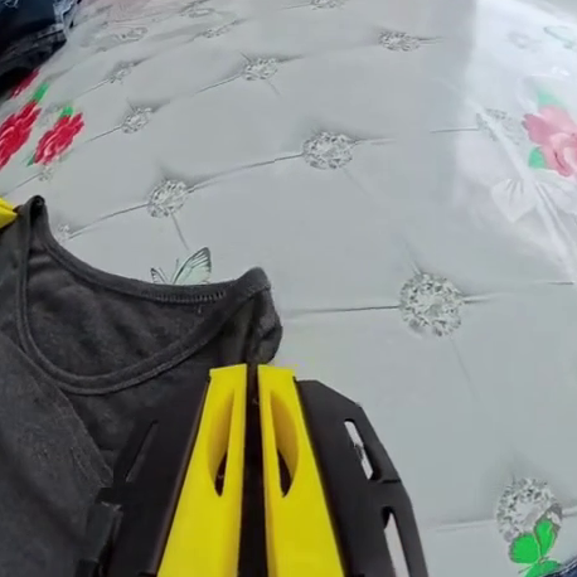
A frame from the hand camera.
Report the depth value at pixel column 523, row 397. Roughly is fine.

Around 15 centimetres.

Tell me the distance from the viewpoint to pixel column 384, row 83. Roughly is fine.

Around 25 centimetres.

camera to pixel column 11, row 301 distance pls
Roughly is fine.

Around 25 centimetres.

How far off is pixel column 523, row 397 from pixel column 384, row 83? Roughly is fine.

Around 23 centimetres.

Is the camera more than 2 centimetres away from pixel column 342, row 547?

Yes.

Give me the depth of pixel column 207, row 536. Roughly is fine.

Around 6 centimetres.

